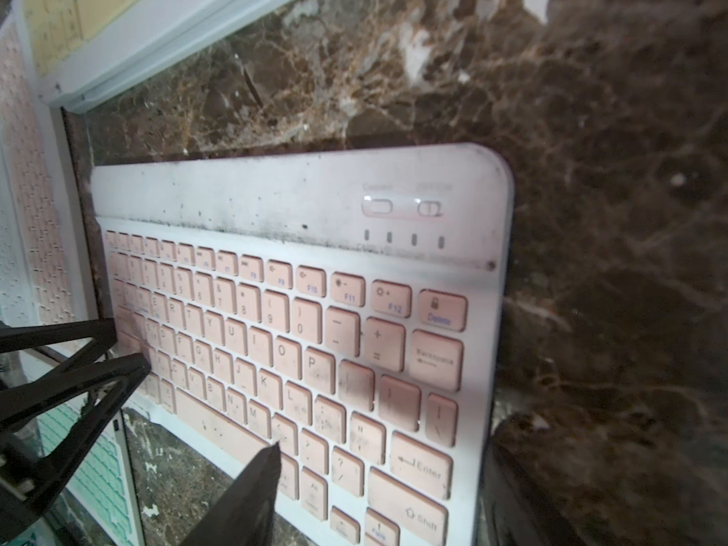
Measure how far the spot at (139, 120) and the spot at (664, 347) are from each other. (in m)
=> 0.232 m
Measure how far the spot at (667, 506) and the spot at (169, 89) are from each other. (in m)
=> 0.226 m
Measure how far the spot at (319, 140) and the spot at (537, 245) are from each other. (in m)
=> 0.077 m
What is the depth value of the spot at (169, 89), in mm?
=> 159 mm
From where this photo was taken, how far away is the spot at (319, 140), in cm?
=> 11.4 cm
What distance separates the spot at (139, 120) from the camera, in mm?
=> 178 mm
